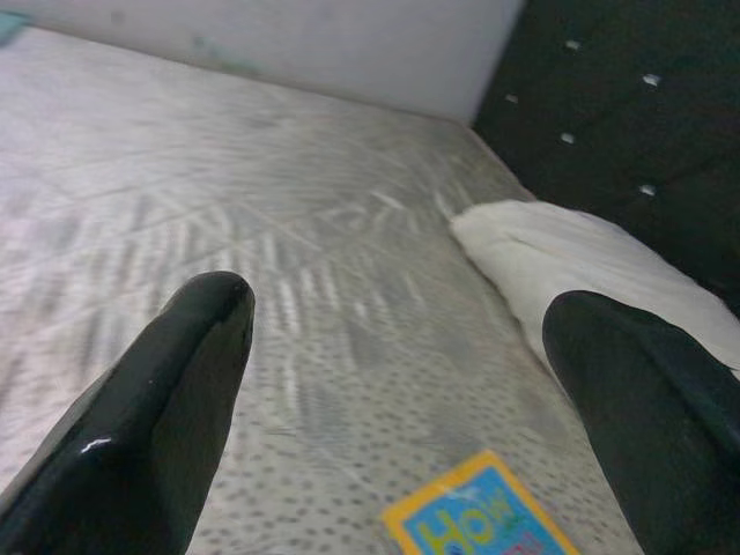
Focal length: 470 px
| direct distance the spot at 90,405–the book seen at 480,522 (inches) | 19.0 |
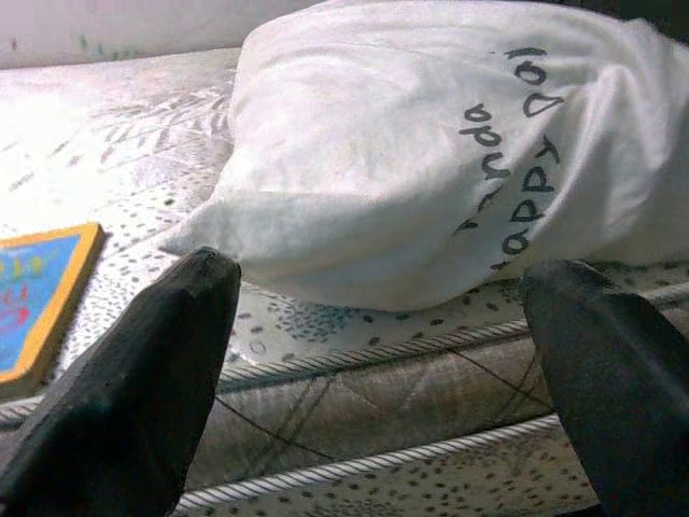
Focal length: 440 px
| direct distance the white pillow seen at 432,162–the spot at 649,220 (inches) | 5.6 |
